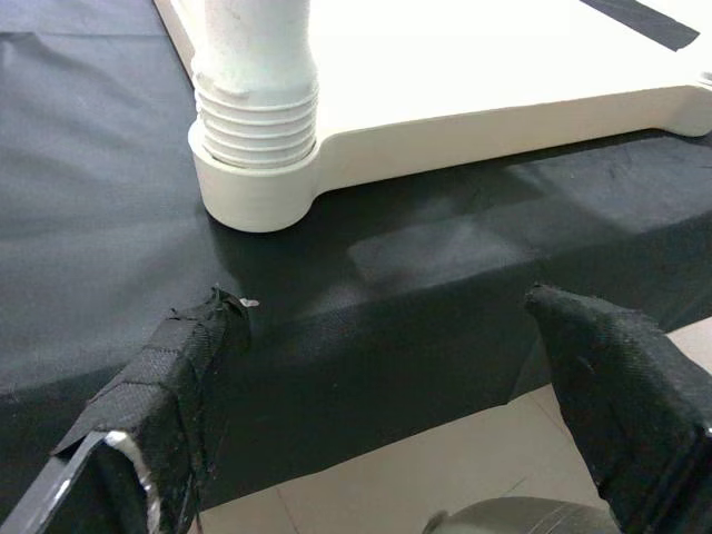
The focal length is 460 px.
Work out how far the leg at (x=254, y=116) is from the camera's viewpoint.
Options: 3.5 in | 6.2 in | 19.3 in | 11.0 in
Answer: 6.2 in
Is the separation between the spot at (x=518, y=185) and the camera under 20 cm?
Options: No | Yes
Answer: No
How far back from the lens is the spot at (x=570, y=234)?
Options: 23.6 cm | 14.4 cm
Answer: 23.6 cm
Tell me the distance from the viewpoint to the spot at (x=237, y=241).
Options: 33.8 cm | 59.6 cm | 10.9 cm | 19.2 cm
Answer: 19.2 cm
